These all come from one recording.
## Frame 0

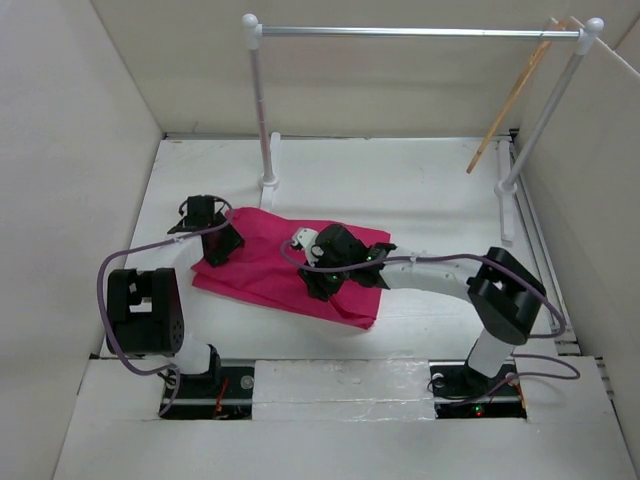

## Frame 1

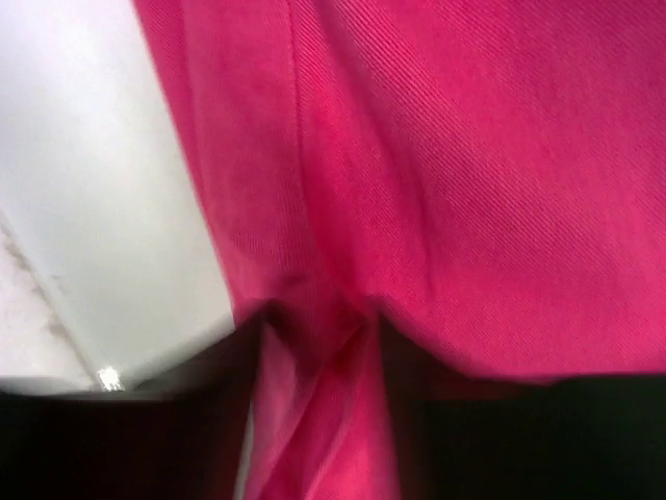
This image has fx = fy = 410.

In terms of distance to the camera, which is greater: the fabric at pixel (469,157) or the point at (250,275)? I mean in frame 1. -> the point at (250,275)
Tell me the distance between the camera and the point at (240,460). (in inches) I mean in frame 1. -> about 3.2 inches
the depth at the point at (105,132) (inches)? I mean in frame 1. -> about 7.9 inches
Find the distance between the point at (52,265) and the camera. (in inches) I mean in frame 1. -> about 8.6 inches
